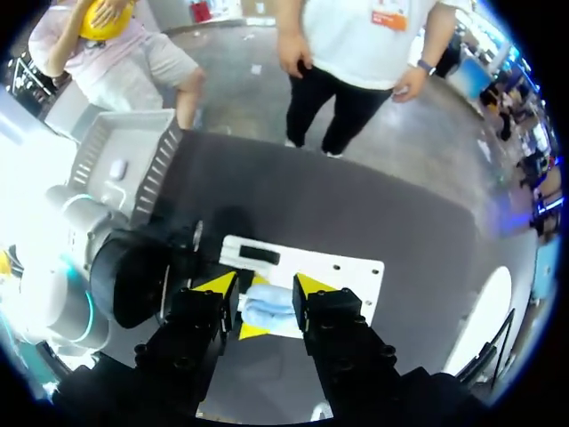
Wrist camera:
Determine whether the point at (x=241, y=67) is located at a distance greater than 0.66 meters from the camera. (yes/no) Yes.
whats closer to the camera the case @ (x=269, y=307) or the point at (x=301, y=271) The closer one is the case @ (x=269, y=307).
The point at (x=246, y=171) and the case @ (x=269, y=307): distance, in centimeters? About 26.1 centimeters.
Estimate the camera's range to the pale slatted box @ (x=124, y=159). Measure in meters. Looks like 0.367 meters.
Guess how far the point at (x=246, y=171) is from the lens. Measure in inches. That's 13.6 inches.
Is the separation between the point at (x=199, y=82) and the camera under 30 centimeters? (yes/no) No.
